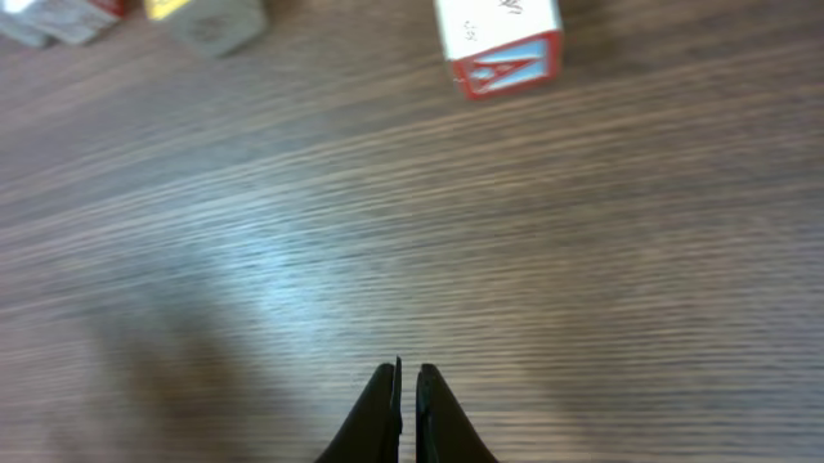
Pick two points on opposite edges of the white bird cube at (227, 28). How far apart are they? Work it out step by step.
True span ≈ 3.7 cm
Edges: (168, 28), (265, 28)
Span in pixels = 265 - 168 = 97 px
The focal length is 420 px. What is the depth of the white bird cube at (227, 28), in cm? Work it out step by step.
Depth = focal length · true span / span in pixels = 420 · 3.7 / 97 = 16.0 cm
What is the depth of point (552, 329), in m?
0.129
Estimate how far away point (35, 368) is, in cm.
20.0
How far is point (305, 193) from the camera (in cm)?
16.3
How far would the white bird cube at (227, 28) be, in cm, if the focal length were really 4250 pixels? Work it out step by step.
Depth = focal length · true span / span in pixels = 4250 · 3.7 / 97 = 162.1 cm
